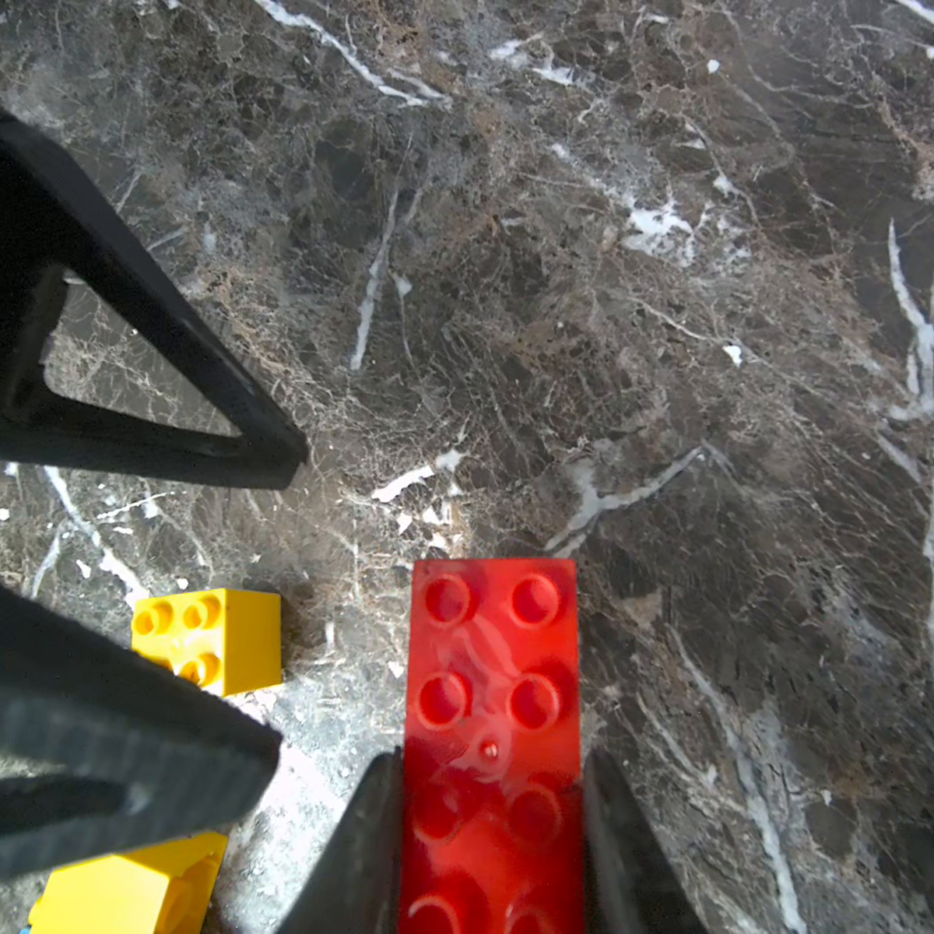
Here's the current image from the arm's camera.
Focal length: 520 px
1. How far left/right must the TCP travel to sit in line with the yellow lego brick at x=144, y=890 in cm? Digits only. Use signs: + is right.
-10.3
2. By how much should the gripper move forward to bring its tips level with the yellow lego brick at x=144, y=890 in cm? Digits only.
2.6
3. How far from the tips of my gripper is the red lego brick at x=492, y=844 in cm? Digits only.
1.1
